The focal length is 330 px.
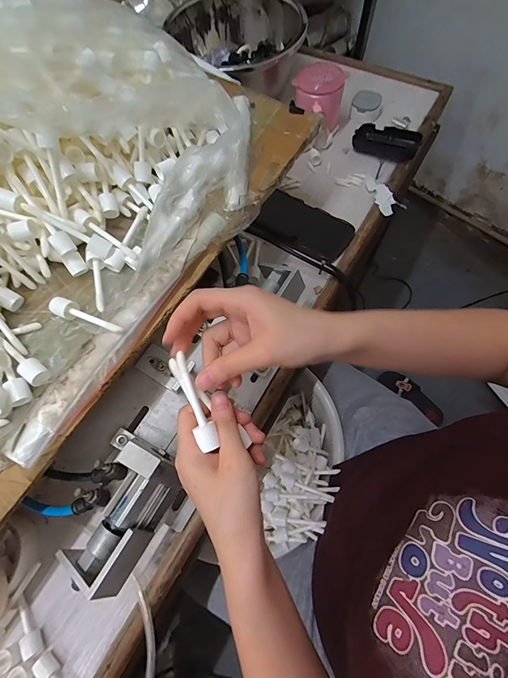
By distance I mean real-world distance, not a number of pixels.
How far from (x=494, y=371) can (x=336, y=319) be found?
16.4 centimetres

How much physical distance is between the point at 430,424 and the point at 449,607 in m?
0.40

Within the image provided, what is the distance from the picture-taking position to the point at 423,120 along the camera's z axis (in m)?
0.63

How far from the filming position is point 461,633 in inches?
7.84

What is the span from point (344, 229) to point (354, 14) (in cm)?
119.8

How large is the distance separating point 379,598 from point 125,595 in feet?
0.88

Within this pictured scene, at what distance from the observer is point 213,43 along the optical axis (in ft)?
2.11

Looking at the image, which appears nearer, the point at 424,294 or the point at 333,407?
the point at 333,407

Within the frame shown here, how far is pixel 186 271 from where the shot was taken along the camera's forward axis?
34.4 cm

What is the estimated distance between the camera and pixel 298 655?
0.790 feet

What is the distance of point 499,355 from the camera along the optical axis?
0.29 metres

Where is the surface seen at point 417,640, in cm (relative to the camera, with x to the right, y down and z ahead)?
(10.4, 19.2, 20.9)

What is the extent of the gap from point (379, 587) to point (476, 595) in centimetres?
6.8

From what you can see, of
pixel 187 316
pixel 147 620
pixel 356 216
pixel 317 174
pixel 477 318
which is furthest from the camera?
pixel 317 174

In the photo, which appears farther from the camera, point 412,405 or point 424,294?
point 424,294

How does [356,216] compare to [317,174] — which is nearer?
[356,216]

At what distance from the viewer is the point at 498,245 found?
132.1 cm

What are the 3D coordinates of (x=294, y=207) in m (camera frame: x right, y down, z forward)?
(0.067, -0.218, 0.544)

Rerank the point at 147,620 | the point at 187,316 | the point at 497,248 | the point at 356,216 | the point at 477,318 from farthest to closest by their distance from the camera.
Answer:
the point at 497,248 > the point at 356,216 > the point at 147,620 > the point at 477,318 > the point at 187,316

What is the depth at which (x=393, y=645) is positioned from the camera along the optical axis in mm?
214

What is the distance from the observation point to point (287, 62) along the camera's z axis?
0.61 meters

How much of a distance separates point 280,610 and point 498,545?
154 millimetres

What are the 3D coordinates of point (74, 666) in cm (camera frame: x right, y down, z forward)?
(-18.6, 34.1, 34.1)
